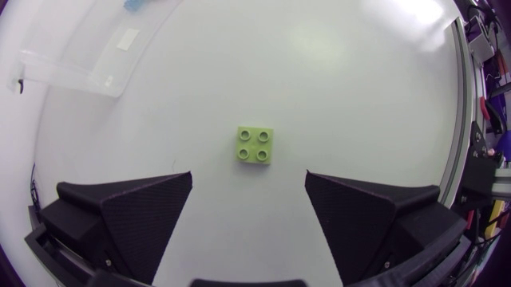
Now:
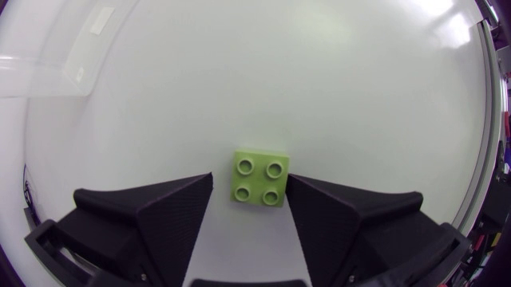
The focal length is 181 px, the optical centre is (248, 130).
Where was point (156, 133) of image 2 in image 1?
[177, 122]
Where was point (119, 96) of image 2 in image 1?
[148, 97]
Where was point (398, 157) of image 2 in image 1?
[354, 134]
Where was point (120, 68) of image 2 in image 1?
[149, 77]
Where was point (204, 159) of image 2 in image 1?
[211, 137]
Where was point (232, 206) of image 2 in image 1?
[231, 171]
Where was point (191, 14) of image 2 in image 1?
[203, 41]
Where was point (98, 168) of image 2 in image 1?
[123, 153]
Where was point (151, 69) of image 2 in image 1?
[174, 78]
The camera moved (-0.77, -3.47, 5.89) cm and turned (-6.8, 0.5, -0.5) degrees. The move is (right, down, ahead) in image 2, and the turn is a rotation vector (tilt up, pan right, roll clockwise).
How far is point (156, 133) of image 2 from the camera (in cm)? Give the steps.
Same point in image 1: (177, 122)
Lens distortion: too large to triangulate
Estimated depth ≈ 12.9 cm
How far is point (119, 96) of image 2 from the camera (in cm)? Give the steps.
Same point in image 1: (148, 97)
Lens distortion: too large to triangulate
Estimated depth ≈ 13.6 cm
